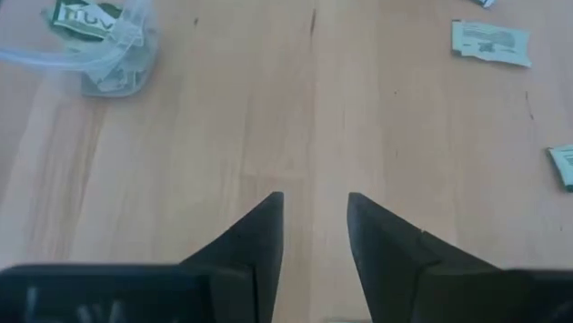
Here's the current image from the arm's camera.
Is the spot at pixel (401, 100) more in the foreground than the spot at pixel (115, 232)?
Nope.
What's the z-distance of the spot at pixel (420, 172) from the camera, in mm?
198
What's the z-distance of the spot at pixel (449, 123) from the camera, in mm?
209
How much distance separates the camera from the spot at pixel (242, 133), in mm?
197
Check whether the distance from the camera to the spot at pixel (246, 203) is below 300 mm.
Yep.
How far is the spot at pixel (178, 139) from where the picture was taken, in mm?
192
